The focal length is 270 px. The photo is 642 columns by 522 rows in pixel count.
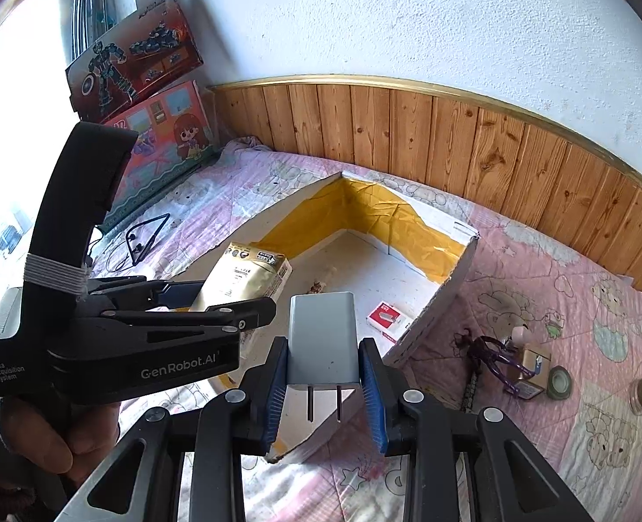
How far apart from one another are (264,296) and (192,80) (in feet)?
2.780

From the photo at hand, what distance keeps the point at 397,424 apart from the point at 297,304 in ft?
0.223

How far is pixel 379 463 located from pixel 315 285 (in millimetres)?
250

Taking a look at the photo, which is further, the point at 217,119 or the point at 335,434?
the point at 217,119

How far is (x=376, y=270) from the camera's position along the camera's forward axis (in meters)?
0.402

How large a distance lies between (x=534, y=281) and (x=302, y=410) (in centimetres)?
41.1

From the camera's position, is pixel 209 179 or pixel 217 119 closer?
pixel 209 179

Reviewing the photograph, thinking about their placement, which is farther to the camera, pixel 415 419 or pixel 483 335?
pixel 483 335

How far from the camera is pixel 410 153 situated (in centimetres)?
52.8

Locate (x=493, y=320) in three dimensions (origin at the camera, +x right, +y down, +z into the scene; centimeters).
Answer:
(24.2, 8.0, 31.8)

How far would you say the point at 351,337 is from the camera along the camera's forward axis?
4.27 inches

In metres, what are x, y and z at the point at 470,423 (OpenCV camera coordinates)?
(0.046, 0.049, 0.063)

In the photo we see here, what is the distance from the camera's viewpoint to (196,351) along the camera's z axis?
0.092m

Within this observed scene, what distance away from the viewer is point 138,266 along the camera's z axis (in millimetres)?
472

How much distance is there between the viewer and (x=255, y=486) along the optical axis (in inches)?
8.24

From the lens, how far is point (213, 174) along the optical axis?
700 millimetres

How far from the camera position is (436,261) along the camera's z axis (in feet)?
1.137
